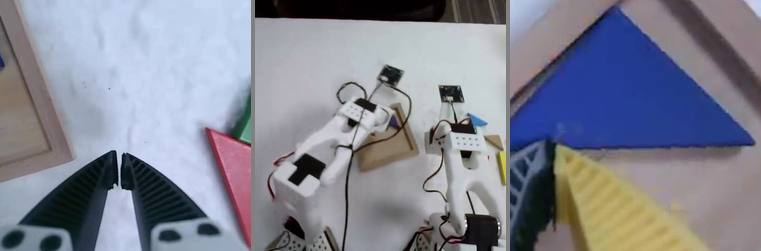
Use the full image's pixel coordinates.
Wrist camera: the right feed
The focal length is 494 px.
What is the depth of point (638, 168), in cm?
13.3
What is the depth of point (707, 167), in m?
0.133
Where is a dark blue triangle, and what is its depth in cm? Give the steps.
Pixel: (622, 95)
Endpoints: (616, 8), (620, 147)
Size in the image = √((620 − 616)² + (147 − 8)²) = 139 px
True size ≈ 3.6 cm
Depth = focal length × true size / size in the image = 494 × 3.6 / 139 = 12.8 cm
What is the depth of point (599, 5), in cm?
12.7
